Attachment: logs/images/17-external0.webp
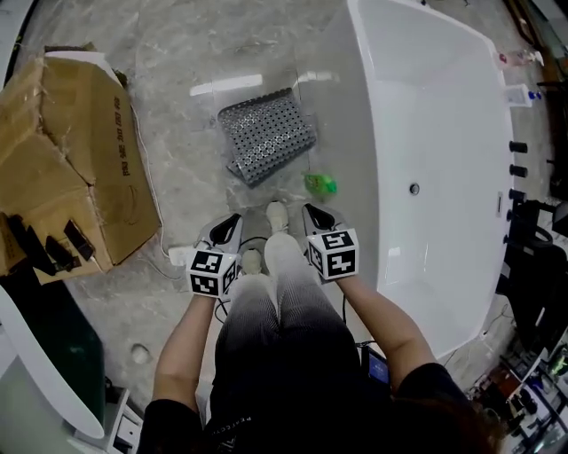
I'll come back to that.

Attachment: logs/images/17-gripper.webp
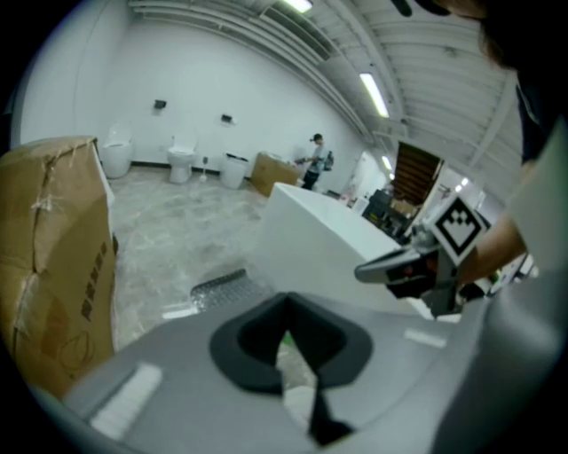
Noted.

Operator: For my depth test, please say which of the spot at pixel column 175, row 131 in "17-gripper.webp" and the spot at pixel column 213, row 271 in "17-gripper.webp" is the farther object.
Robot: The more distant is the spot at pixel column 175, row 131 in "17-gripper.webp".
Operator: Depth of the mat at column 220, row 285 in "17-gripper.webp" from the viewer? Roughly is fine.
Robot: The mat at column 220, row 285 in "17-gripper.webp" sits about 2 ft away.
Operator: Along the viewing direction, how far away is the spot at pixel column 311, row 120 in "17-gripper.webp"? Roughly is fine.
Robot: That's 9 ft.
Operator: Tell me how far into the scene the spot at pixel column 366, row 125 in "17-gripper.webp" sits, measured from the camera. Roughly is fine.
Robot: Close to 10 ft.
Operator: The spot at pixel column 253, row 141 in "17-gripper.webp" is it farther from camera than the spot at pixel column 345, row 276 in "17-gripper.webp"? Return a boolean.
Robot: True
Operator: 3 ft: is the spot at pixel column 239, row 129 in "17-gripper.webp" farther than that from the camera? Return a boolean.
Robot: True
